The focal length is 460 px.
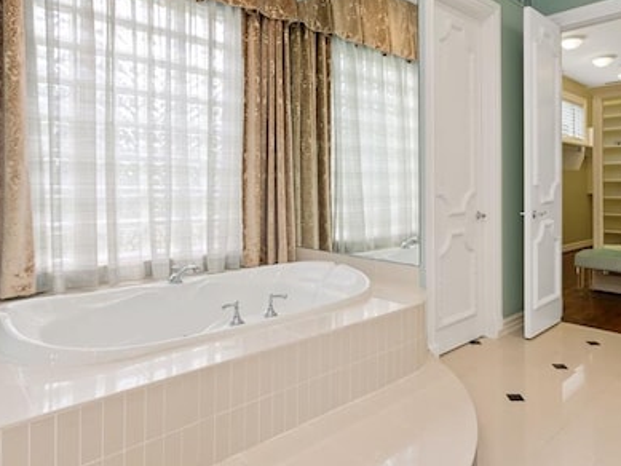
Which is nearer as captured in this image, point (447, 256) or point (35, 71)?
point (35, 71)

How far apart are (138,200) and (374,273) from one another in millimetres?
1417

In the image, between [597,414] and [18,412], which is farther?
[597,414]

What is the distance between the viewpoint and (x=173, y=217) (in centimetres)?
278

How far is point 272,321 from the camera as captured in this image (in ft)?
6.07

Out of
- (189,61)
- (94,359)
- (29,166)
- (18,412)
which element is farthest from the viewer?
(189,61)

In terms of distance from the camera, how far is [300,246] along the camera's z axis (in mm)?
3272

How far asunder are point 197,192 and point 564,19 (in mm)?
2783

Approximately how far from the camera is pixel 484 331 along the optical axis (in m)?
3.08

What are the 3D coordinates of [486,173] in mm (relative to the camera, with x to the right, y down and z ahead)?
(1187, -407, 2981)

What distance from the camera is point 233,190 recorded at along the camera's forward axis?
2.97m

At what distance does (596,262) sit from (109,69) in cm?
426

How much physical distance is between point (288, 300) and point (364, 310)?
0.84 m

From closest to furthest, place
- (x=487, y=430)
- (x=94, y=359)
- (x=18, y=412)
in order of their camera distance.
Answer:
(x=18, y=412)
(x=94, y=359)
(x=487, y=430)

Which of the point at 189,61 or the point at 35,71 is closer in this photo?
the point at 35,71

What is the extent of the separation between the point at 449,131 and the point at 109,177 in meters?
1.97

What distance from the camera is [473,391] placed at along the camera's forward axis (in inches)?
91.2

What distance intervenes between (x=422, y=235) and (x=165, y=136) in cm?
157

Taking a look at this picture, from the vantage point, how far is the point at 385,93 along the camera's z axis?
2.78 metres

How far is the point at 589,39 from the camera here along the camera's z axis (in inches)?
164

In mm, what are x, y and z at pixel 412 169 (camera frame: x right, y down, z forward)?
(596, -369, 2595)

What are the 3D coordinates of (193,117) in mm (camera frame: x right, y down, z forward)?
(-690, -705, 2788)

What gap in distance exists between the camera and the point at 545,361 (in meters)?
2.66
